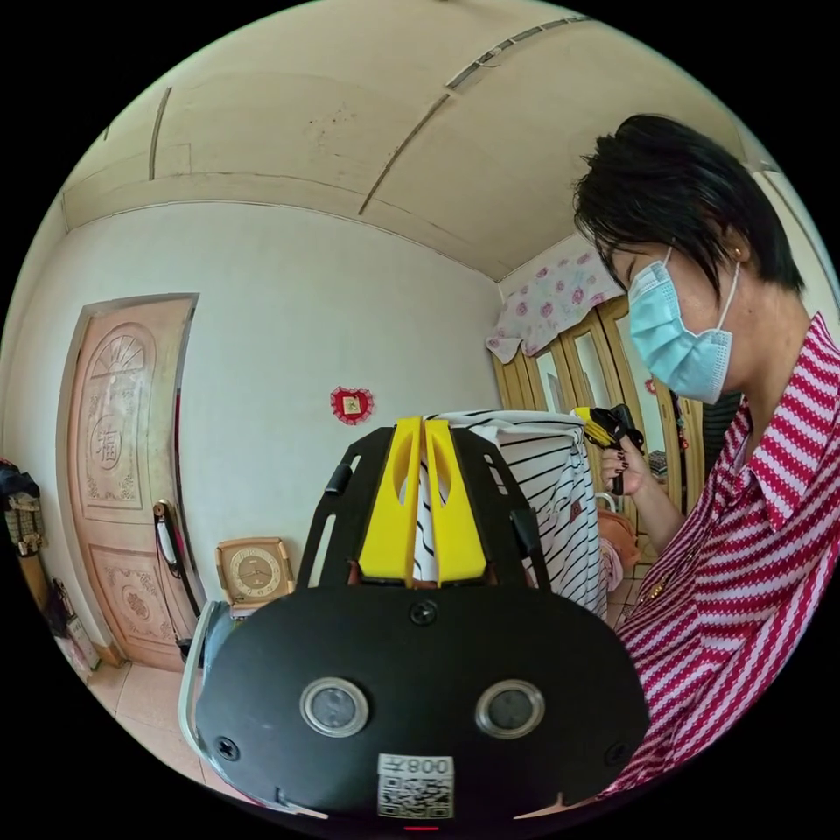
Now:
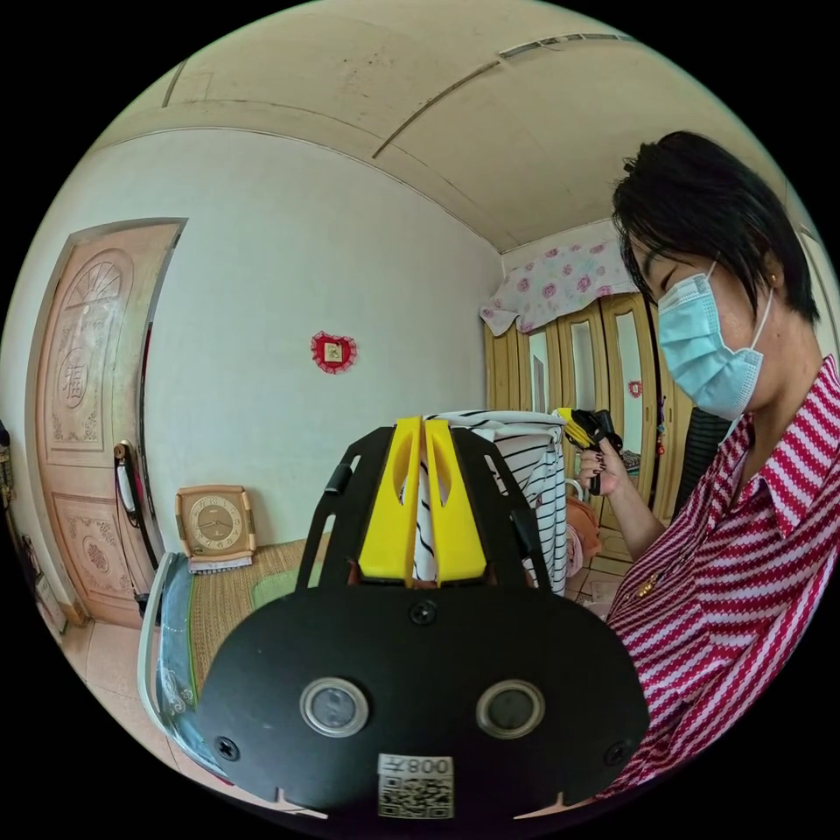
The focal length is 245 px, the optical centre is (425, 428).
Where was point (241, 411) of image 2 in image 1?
[273, 468]
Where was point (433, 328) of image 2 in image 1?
[443, 368]
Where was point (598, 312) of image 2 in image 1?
[597, 321]
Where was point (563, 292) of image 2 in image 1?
[560, 308]
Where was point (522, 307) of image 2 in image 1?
[524, 331]
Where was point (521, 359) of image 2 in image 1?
[533, 381]
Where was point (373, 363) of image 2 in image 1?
[390, 410]
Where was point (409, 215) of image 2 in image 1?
[402, 264]
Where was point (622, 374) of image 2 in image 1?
[632, 376]
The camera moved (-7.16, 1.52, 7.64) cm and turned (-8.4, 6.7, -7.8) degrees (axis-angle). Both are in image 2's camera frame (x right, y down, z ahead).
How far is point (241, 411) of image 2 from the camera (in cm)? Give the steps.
In image 1: (273, 468)
Lens distortion: too large to triangulate
Depth by eye ≈ 118.0 cm
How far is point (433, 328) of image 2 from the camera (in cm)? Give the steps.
In image 1: (443, 368)
Lens distortion: small
Corrected for the turn = (443, 368) rotated by (8.4, -6.7, 7.8) degrees = (425, 330)
Shift in x = 425 − 433 = -8 px, too small to triangulate
Depth by eye ≈ 224.7 cm
